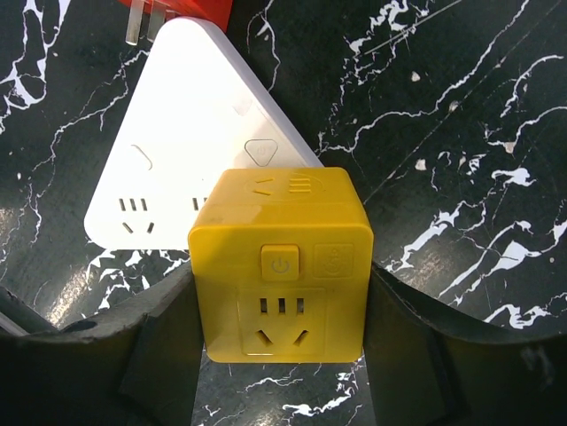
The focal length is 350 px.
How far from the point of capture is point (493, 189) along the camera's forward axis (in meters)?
0.20

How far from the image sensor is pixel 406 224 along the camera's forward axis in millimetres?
211

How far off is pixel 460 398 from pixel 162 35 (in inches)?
6.43

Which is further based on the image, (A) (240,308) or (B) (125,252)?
(B) (125,252)

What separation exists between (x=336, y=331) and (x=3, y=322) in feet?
0.91

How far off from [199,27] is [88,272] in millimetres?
184

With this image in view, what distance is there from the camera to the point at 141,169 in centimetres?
17.4

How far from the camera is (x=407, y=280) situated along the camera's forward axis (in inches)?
8.62

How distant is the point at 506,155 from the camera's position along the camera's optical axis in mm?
195

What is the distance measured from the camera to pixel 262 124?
0.16 m

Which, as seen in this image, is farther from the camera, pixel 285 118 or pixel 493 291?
pixel 493 291

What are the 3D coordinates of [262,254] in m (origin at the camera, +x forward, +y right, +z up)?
(0.109, -0.008, -0.012)

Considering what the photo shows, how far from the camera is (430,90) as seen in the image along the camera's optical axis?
7.53 inches

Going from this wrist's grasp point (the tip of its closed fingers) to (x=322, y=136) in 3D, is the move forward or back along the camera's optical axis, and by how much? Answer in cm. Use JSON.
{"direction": "forward", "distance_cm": 5.4}

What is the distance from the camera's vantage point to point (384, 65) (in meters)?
0.19

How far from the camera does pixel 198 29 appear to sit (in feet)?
0.48

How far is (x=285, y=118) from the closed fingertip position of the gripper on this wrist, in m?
0.07

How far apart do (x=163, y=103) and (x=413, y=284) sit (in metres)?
0.18

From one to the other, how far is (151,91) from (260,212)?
0.288 feet

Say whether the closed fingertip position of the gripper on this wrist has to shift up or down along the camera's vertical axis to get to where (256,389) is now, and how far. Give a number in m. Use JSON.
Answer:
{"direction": "down", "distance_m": 0.106}

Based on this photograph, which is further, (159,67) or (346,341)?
(159,67)

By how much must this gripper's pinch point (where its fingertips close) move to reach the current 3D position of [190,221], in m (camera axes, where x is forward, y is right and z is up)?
(0.035, -0.049, 0.017)

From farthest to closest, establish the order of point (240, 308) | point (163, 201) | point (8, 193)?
point (8, 193) → point (163, 201) → point (240, 308)

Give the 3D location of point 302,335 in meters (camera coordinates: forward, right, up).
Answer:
(0.126, 0.006, -0.043)

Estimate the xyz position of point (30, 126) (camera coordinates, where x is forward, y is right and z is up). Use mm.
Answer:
(220, -164, 58)

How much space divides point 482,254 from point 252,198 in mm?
159

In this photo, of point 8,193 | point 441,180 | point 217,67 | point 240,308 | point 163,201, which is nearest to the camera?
point 240,308
